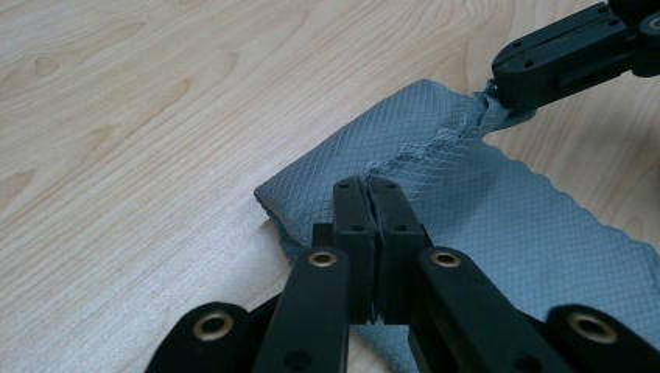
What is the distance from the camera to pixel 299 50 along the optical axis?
0.21m

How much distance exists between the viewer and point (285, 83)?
0.19 m

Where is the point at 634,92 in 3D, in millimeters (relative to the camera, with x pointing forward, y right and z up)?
(226, 205, 64)

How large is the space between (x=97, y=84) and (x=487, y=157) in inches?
8.24

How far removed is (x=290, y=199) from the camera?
10.6 cm

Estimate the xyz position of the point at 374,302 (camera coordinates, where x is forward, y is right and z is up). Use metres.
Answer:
(0.074, 0.010, -0.025)

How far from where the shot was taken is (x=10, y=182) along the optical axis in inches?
5.64

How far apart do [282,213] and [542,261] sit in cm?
12.1

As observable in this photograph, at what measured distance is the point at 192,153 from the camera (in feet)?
0.53

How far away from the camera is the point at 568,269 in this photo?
0.15 m

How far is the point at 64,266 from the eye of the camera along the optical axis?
0.422 feet

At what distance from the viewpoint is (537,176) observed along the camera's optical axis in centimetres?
17.5

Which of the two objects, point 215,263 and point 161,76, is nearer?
point 215,263

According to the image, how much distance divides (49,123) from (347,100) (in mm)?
149

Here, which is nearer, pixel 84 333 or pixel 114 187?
pixel 84 333

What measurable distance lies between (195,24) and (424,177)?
180mm

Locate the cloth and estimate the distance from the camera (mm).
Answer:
(498, 210), 164 mm

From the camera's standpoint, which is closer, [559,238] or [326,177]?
[326,177]
